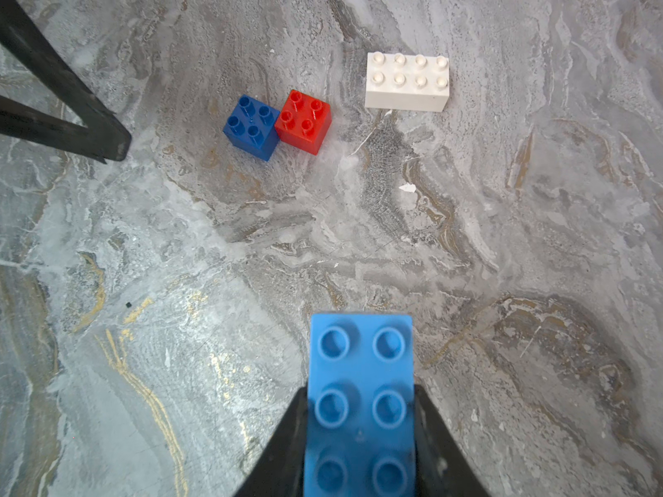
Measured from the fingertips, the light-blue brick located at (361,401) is 18mm away.
